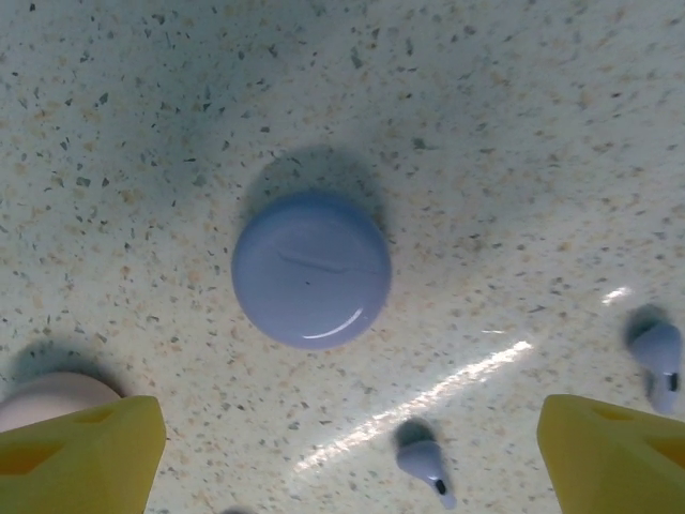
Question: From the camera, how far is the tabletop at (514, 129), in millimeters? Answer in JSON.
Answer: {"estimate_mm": 128}

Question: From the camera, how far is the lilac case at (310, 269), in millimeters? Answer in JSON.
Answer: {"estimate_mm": 122}

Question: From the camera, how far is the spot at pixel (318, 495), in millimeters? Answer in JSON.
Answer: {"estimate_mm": 164}

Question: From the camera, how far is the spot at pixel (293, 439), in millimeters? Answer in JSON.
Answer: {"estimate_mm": 159}

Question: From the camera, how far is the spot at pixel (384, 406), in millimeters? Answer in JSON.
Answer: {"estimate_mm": 153}

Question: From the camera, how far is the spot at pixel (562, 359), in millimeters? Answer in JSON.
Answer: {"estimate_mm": 145}

